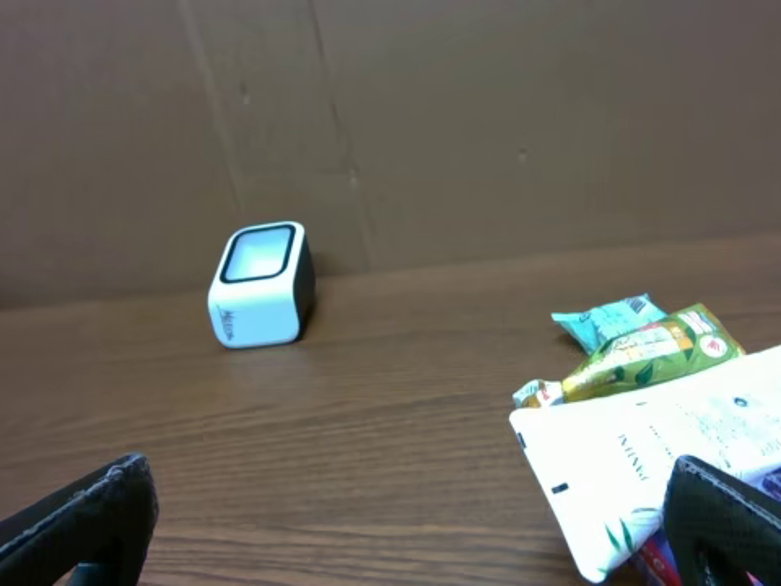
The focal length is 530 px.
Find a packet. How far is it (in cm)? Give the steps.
Location: (615, 318)
Edges: (570, 333), (664, 313)
Size in the image = sqrt((664 - 570)**2 + (333 - 313)**2) = 96 px
True size ~ 7.3 cm
Depth = focal length * true size / size in the image = 530 * 7.3 / 96 = 40.3 cm
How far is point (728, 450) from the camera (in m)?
0.22
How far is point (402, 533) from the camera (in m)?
0.30
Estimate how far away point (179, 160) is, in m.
0.64
